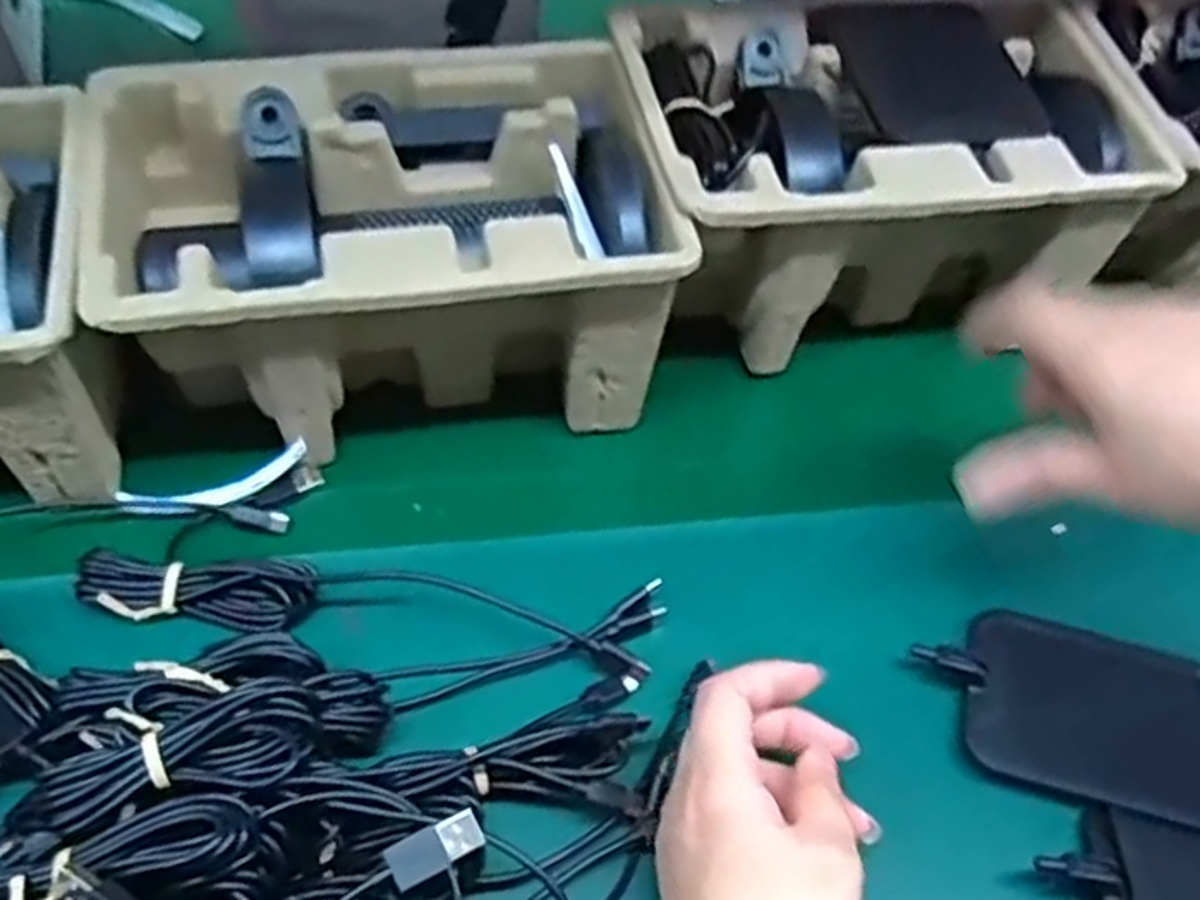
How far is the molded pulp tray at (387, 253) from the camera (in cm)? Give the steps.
Opposite edges: (78, 272), (701, 241)
Actual size ~ 26.7 cm
Apparent size = sqrt((701 - 78)**2 + (272 - 241)**2) = 624 px
Focal length ~ 1070 px
Depth = focal length * actual size / apparent size = 1070 * 26.7 / 624 = 45.8 cm
